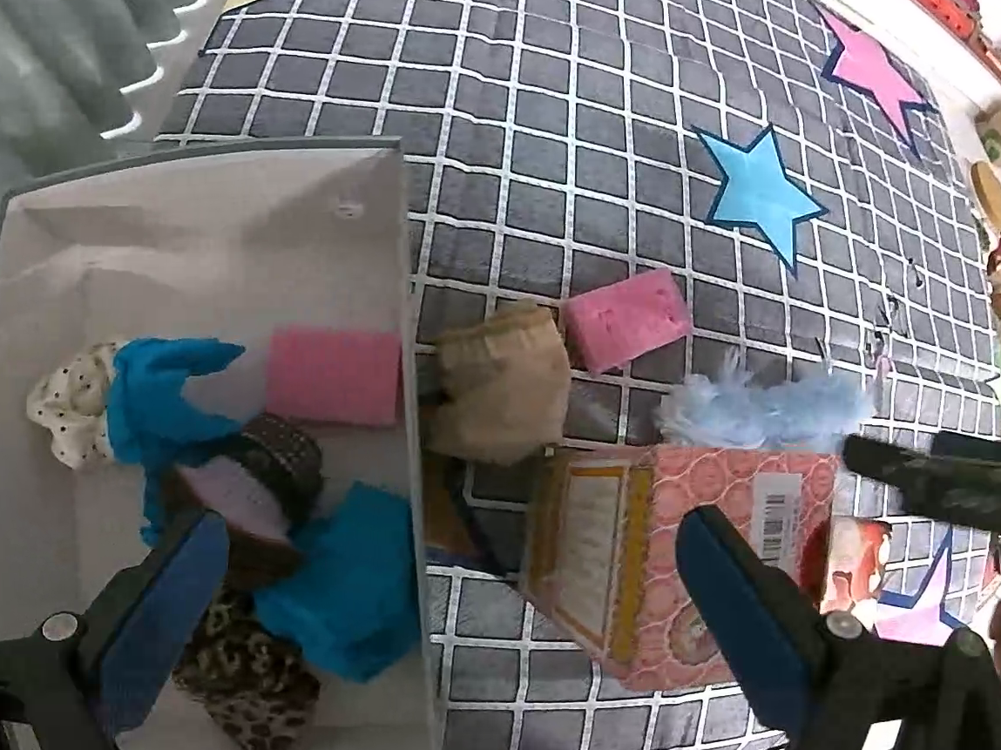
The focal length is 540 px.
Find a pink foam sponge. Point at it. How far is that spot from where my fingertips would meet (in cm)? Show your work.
Where the fingertips would meet: pixel (450, 497), depth ≈ 13.1 cm
Pink foam sponge: pixel (636, 316), depth ≈ 28.5 cm
Forward = object depth - fingertip depth = 28.5 - 13.1 = 15.4 cm
Right of the fingertips ≈ 10.3 cm
Down from the fingertips ≈ -5.8 cm
Straight-line distance = √(forward² + right² + down²) = √(15.4² + 10.3² + (-5.8)²) = 19.4 cm
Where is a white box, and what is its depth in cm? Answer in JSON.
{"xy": [234, 241], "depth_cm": 27.8}
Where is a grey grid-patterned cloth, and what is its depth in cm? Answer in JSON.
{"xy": [544, 41], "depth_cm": 33.9}
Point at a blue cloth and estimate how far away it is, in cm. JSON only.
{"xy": [345, 607], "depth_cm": 20.3}
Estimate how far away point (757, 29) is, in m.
0.383
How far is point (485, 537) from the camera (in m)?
0.273
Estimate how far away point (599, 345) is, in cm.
28.1
